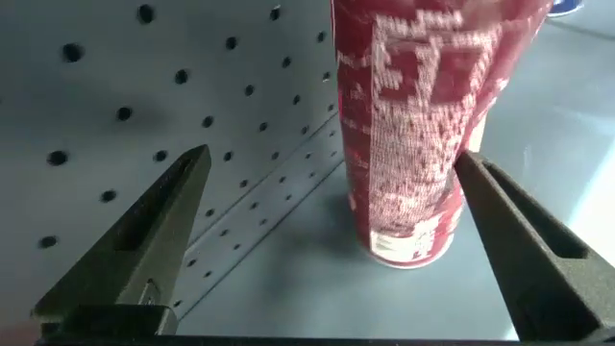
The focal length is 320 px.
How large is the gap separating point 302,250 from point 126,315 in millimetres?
160

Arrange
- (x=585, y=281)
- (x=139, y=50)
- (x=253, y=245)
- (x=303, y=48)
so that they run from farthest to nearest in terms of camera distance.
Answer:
(x=253, y=245) > (x=303, y=48) > (x=139, y=50) > (x=585, y=281)

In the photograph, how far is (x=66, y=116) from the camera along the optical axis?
3.69 inches

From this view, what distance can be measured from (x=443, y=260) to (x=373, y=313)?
60 mm

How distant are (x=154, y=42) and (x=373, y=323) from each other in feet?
0.605

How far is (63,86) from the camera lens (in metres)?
0.089

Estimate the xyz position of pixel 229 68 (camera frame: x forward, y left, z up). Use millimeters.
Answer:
(126, 31, 43)

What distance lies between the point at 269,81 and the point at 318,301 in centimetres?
13.7

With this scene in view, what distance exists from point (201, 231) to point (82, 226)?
0.060m

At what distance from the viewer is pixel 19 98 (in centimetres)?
8.4

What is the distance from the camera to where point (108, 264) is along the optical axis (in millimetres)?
74

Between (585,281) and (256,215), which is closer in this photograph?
(585,281)

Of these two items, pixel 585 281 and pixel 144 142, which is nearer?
pixel 585 281

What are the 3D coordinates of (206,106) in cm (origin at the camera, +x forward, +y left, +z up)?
(12.8, 4.1, 2.8)

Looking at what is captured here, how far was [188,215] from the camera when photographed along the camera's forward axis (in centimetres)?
10.4

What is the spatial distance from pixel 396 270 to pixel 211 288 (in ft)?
0.401

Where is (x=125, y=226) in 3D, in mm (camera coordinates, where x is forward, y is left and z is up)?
(84, 49, -13)

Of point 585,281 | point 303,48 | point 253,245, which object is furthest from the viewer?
point 253,245

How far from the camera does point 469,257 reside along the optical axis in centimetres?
21.2

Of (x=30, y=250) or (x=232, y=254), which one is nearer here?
(x=30, y=250)

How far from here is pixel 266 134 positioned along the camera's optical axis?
0.540ft

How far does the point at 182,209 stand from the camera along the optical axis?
9.8 cm

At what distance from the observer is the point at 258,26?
12.6 cm
